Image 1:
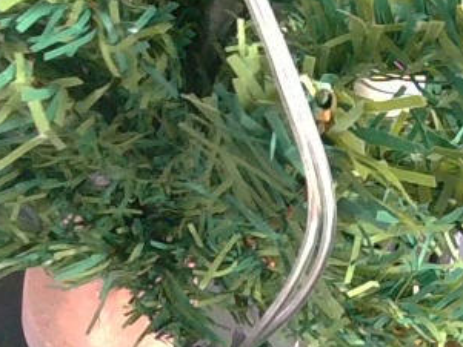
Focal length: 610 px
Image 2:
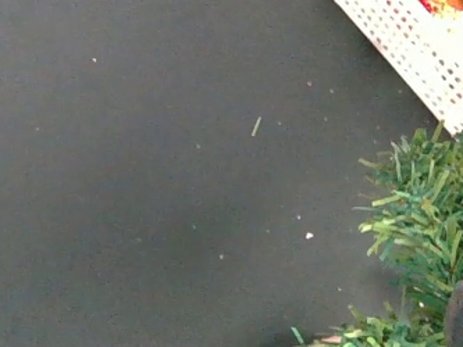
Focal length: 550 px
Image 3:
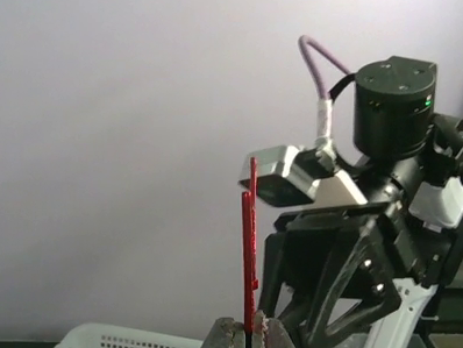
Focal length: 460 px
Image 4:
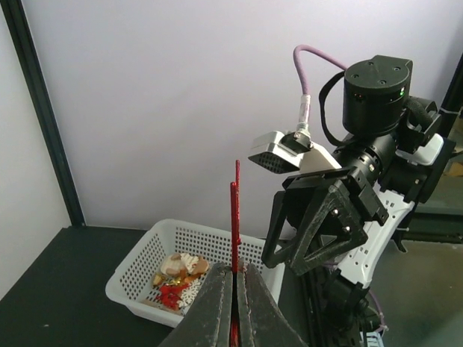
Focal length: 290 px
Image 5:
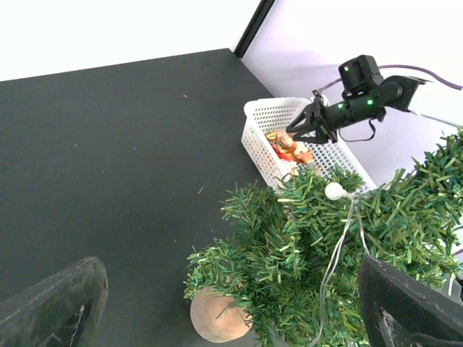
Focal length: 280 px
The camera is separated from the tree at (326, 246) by 10.1 inches.
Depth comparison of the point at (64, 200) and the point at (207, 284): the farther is the point at (64, 200).
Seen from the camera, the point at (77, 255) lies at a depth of 17.1 inches.
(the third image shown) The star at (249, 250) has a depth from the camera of 4.1 inches.
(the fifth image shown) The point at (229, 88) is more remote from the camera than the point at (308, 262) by 21.4 inches.
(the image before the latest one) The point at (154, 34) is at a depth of 26.8 inches.
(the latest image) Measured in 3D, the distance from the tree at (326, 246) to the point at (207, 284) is 5.0 inches.
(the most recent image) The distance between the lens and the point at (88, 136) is 21.7 inches.
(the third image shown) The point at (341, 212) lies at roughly 12.4 inches from the camera.
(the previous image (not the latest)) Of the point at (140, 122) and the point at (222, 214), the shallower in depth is the point at (140, 122).
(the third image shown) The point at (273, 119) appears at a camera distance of 31.7 inches.
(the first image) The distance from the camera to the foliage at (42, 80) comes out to 4.6 inches.
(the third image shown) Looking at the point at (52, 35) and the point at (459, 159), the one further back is the point at (52, 35).
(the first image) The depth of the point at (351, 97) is 3.5 inches.
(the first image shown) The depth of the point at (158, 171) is 6.4 inches.
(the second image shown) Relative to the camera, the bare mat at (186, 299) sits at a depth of 16.6 inches.
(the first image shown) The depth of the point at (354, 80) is 3.6 inches.
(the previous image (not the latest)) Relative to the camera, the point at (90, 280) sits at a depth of 29.2 inches.
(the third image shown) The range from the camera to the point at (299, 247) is 13.0 inches.
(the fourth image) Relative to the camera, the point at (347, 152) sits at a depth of 12.3 inches.
